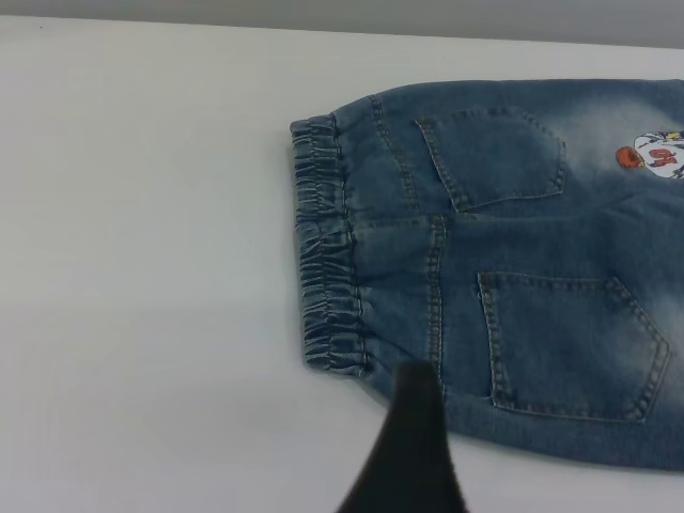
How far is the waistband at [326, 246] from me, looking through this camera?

About 49.8 cm

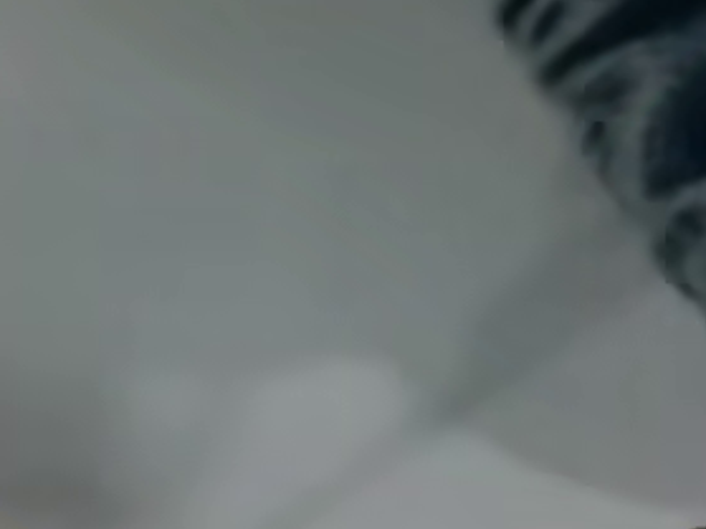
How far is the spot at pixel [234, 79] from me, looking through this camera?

About 20.8 cm

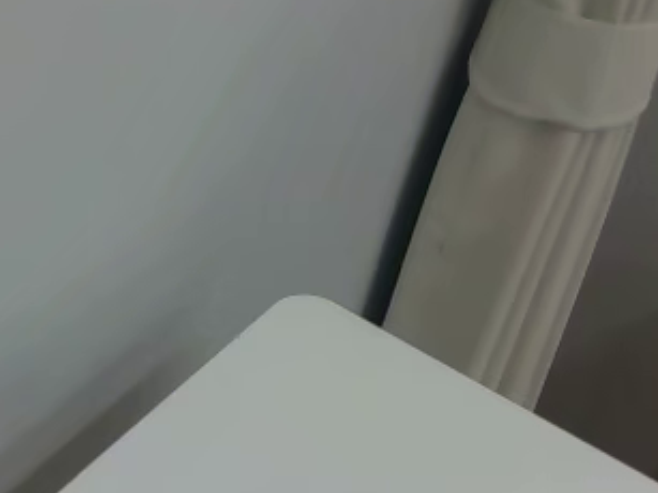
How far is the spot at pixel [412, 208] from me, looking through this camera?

About 140.9 cm

